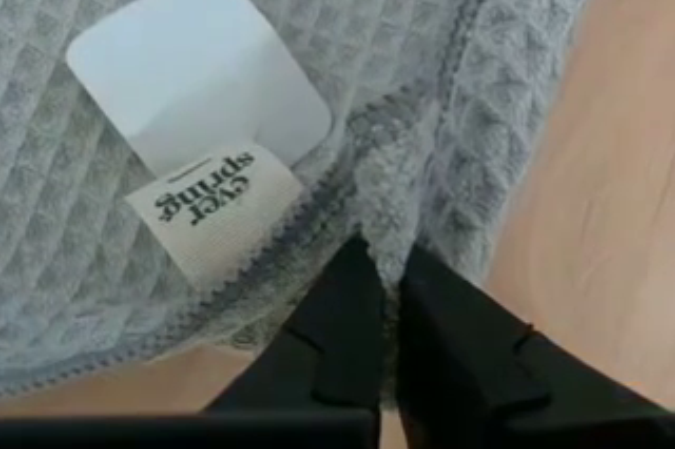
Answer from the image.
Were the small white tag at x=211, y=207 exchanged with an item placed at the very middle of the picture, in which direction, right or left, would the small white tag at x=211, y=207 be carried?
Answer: right
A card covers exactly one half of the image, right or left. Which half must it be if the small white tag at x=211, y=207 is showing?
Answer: right
